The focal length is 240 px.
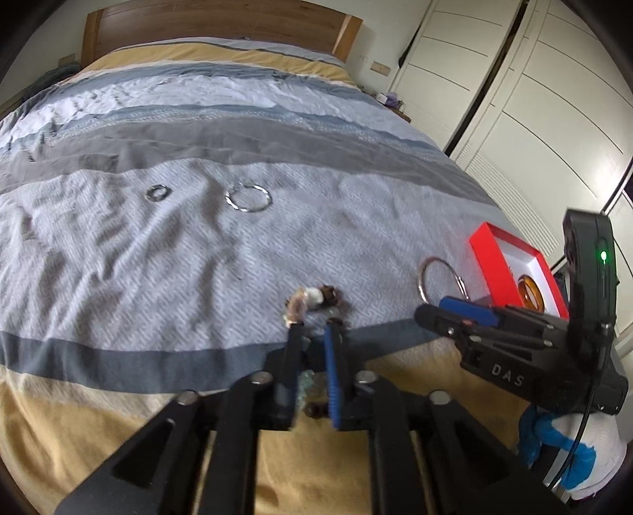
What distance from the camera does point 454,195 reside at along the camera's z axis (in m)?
0.355

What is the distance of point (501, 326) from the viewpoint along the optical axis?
0.151 meters

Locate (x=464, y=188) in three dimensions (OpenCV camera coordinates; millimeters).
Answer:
(318, -165, 423)

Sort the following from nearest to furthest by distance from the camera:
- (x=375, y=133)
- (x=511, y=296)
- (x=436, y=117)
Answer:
(x=511, y=296), (x=375, y=133), (x=436, y=117)

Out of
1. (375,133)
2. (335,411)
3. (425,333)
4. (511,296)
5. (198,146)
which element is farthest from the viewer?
(375,133)

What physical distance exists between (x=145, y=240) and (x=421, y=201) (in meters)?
0.304

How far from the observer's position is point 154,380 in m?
0.096

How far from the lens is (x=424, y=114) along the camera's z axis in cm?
129.8

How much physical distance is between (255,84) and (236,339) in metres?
0.675

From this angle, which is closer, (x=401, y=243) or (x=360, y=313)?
(x=360, y=313)

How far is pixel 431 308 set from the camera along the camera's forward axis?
0.162 metres

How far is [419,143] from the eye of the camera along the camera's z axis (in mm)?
543

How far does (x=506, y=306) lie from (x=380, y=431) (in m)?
0.196

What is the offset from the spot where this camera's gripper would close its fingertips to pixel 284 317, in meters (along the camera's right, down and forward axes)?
(-0.017, -0.005, 0.011)

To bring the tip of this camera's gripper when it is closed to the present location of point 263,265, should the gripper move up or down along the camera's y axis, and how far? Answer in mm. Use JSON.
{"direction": "up", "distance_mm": 36}

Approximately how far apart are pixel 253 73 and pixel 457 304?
0.869m

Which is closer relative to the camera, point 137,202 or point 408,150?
point 137,202

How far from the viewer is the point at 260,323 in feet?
0.449

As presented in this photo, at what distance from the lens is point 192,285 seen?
13.7 cm

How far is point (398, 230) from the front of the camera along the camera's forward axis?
0.760 feet

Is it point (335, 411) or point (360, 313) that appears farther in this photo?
point (360, 313)

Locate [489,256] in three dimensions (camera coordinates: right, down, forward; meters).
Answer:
(0.215, -0.013, 0.241)

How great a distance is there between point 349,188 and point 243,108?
0.270 meters

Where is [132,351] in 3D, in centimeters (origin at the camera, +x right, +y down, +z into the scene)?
(-9.8, 4.6, 9.9)

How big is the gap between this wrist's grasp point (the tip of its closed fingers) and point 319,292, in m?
0.028

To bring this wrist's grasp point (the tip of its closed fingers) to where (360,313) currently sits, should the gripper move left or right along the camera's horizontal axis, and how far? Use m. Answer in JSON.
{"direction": "right", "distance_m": 0.032}

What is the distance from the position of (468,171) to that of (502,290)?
125.4 centimetres
